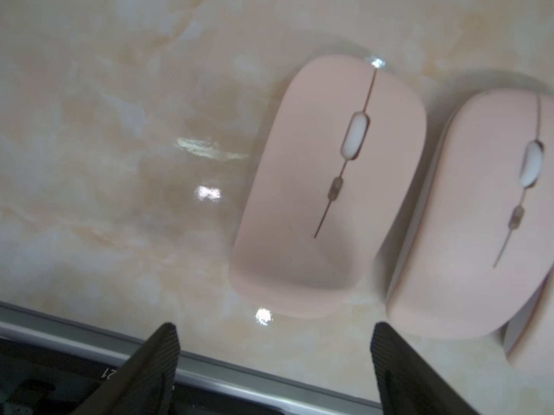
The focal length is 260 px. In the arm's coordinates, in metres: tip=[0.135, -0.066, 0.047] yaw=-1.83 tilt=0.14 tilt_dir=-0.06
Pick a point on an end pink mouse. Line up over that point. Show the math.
End pink mouse: at (330, 190)
Going straight down, the gripper lands at: (278, 300)
Error right in the picture ≈ 0.018 m
Error up in the picture ≈ 0.048 m
Picture right, in the arm's axes = (cos(yaw), sin(yaw)) = (cos(-1.83), sin(-1.83)) = (-0.256, -0.967)
Picture up, in the arm's axes = (-sin(yaw), cos(yaw)) = (0.967, -0.256)
Move = error right * picture right + error up * picture up = 0.018 * (-0.256, -0.967) + 0.048 * (0.967, -0.256) = (0.042, -0.030) m
Target = tip + move = (0.135, -0.066) + (0.042, -0.030) = (0.177, -0.096) m
Length of the move = sqrt(0.042^2 + (-0.030)^2) = 0.052 m
Lined up already (within 0.02 m)? 0.052 >= 0.02, so no
